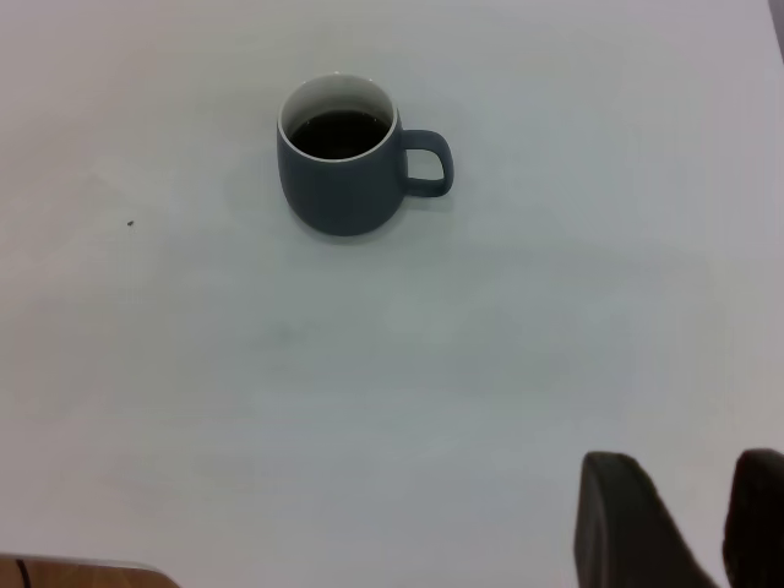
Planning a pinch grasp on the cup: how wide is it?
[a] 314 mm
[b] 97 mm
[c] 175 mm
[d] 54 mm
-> b
